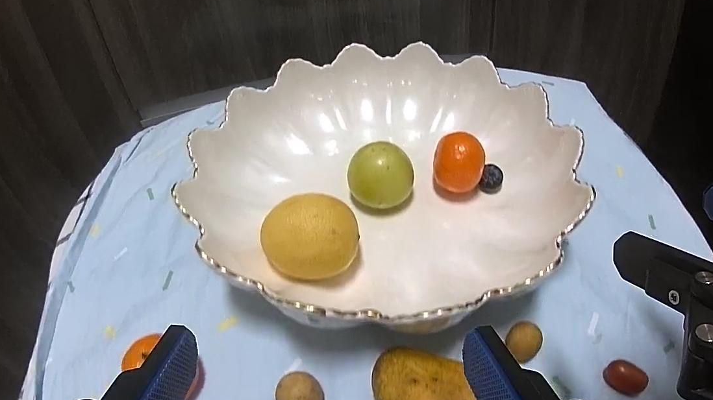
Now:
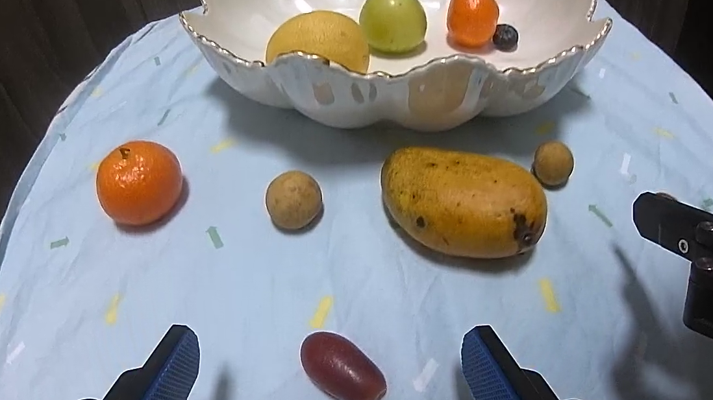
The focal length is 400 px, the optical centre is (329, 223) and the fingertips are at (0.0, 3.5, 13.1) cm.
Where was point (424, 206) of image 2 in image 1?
out of view
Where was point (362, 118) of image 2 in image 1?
[354, 328]
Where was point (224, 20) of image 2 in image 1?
[214, 176]
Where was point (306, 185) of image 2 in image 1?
[309, 391]
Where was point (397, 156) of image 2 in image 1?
[385, 365]
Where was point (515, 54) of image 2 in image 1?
[499, 195]
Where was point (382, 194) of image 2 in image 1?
[373, 395]
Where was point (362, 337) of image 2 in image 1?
out of view
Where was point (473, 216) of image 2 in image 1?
out of view
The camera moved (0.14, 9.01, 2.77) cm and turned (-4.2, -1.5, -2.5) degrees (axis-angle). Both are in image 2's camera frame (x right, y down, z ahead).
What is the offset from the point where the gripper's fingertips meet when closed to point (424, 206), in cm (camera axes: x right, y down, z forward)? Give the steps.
Match in image 1: out of view, so can't triangulate
Depth ≈ 15.1 cm
Right of the camera = (x - centre x) × depth / focal length = (424 - 329) × 15.1 / 400 = 3.6 cm
Down from the camera = (y - centre y) × depth / focal length = (206 - 223) × 15.1 / 400 = -0.6 cm
From the fingertips = (right, down, depth) - fingertips = (3.6, -0.6, 15.1) - (0.0, 3.5, 13.1) = (3.6, -4.1, 2.0) cm
If I closed now, would that point be between the fingertips? no
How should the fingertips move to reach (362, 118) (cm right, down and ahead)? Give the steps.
Match in image 1: (354, 328)
Lens distortion: small
With the camera's turn undone = (354, 328) rotated by (4.2, 1.5, 2.5) degrees = (360, 299)
Parallax in y = 299 - 118 = 181 px
Pixels from centre = 299 - 223 = 76 px
Depth = (focal length × move down - pixels from centre × move ahead) / parallax = (400 × 9.01 - 76 × 2.77) / 181 = (3604 - 210.52) / 181 = 3393.48 / 181 = 18.7 cm
Right of the camera = (x - centre x) × depth / focal length = (362 - 329) × 18.7 / 400 = 1.5 cm
Down from the camera = (y - centre y) × depth / focal length = (118 - 223) × 18.7 / 400 = -4.9 cm
From the fingertips = (right, down, depth) - fingertips = (1.5, -4.9, 18.7) - (0.0, 3.5, 13.1) = (1.5, -8.4, 5.6) cm
If I closed now, would that point be between the fingertips? no
